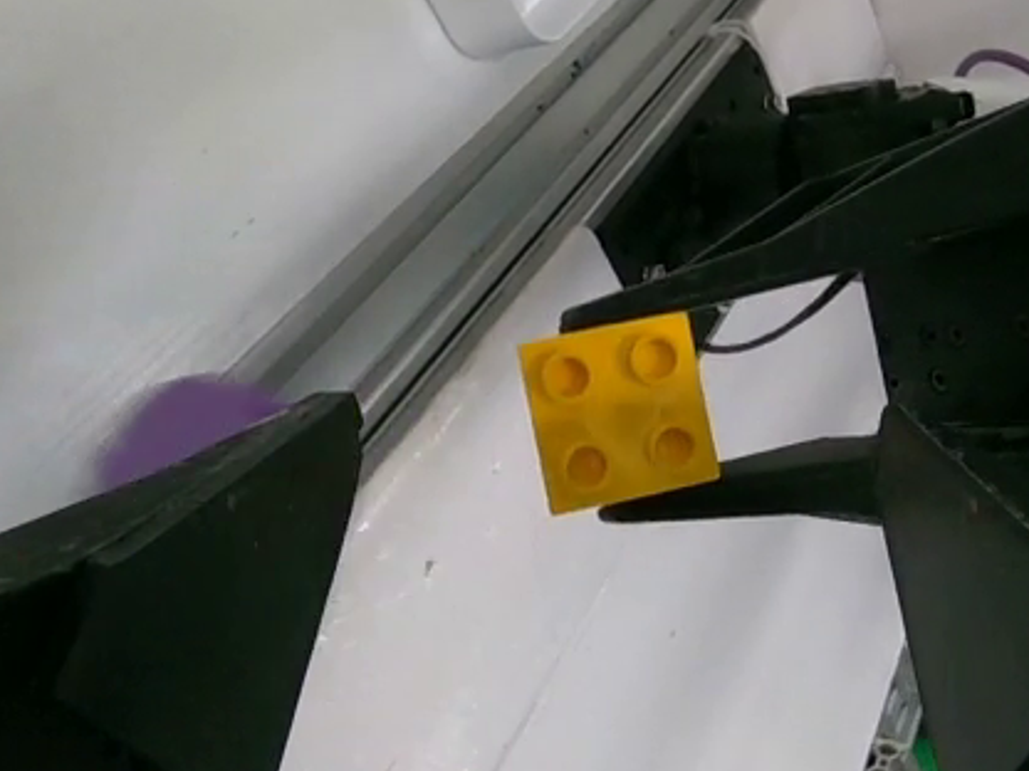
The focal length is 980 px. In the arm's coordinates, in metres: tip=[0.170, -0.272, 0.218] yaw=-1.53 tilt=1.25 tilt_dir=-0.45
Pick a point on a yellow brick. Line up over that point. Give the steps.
Yellow brick: at (619, 416)
Going straight down, the gripper lands at: (16, 416)
Offset right in the image ≈ 0.021 m
Offset up in the image ≈ 0.001 m
Image right, in the arm's axes = (cos(yaw), sin(yaw)) = (cos(-1.53), sin(-1.53)) = (0.041, -0.999)
Image up, in the arm's axes = (-sin(yaw), cos(yaw)) = (0.999, 0.041)
Move = offset right · image right + offset up · image up = 0.021 · (0.041, -0.999) + 0.001 · (0.999, 0.041) = (0.002, -0.021) m
New position = tip + move = (0.170, -0.272) + (0.002, -0.021) = (0.172, -0.293) m
Distance to move = √(0.002² + (-0.021)²) = 0.021 m
Lined up before the move (within 0.02 m)? 0.021 ≥ 0.02, so no
